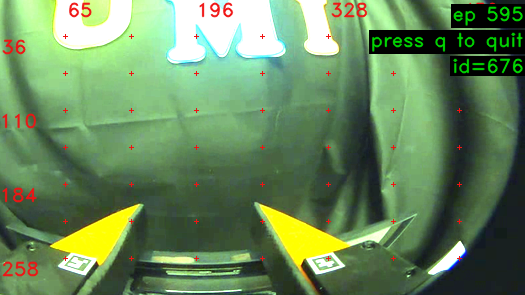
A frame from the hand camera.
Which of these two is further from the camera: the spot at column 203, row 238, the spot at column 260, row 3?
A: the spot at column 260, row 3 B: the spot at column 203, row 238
B
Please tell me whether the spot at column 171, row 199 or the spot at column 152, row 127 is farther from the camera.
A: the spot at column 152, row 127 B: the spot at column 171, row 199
B
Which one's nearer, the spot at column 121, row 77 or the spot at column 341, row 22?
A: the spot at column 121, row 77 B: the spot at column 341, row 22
A
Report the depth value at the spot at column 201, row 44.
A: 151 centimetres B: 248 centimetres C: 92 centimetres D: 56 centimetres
D
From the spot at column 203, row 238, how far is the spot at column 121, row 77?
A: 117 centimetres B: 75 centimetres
B
